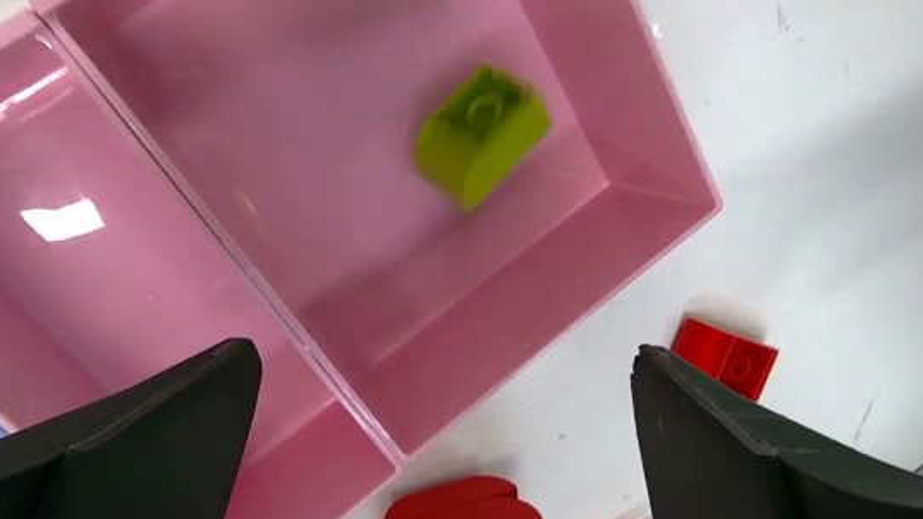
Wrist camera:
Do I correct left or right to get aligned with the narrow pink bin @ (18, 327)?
left
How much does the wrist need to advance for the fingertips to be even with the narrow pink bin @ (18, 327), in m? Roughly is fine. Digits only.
0.04
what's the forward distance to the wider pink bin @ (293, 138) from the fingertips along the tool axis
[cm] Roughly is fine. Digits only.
12
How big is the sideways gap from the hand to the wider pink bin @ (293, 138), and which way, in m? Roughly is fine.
left 0.06
